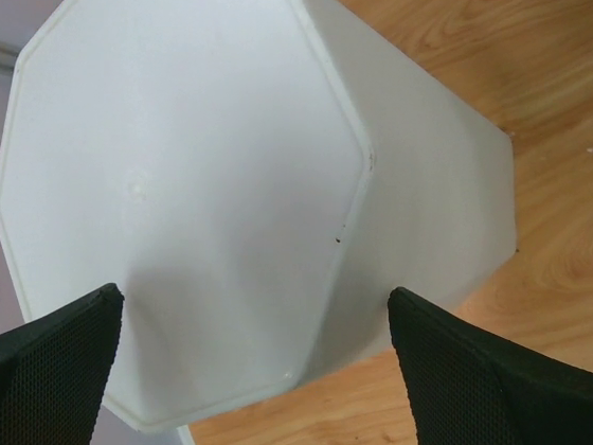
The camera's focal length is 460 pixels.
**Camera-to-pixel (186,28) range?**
about 0.137 m

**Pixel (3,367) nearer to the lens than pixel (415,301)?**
yes

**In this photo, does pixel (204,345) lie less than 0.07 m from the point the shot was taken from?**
no

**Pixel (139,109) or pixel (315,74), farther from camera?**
pixel (139,109)

